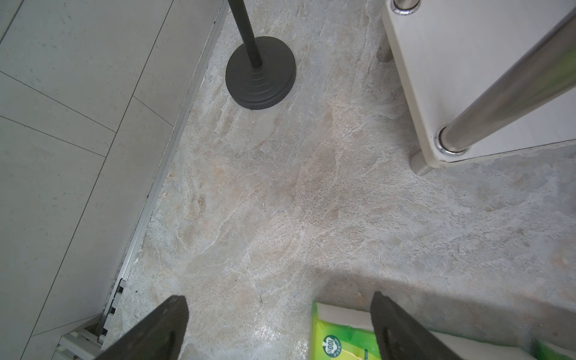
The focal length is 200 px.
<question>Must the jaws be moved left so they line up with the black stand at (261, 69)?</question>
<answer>yes</answer>
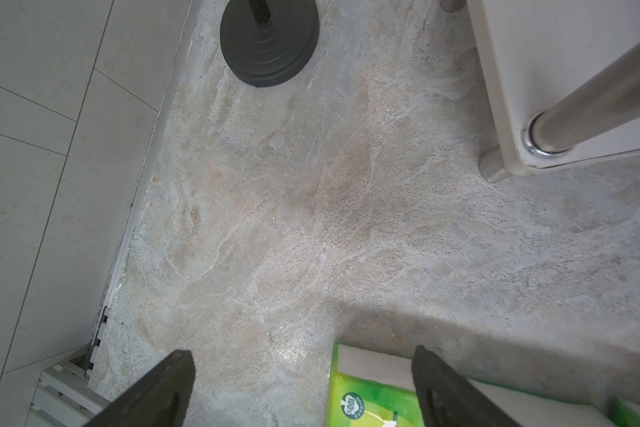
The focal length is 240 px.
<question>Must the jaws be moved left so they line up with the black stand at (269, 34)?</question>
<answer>yes</answer>
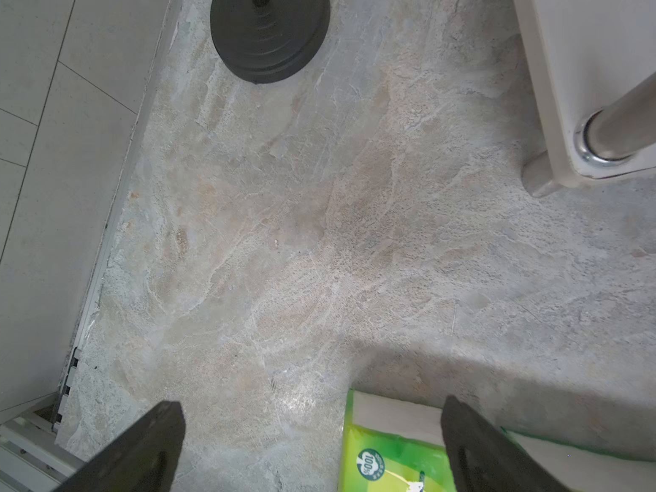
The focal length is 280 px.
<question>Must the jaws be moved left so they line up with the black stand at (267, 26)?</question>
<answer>yes</answer>
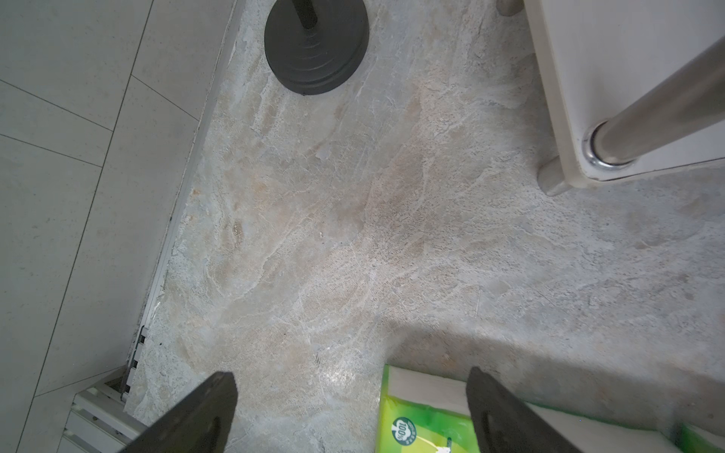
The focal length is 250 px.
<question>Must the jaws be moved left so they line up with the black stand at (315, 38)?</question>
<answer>yes</answer>
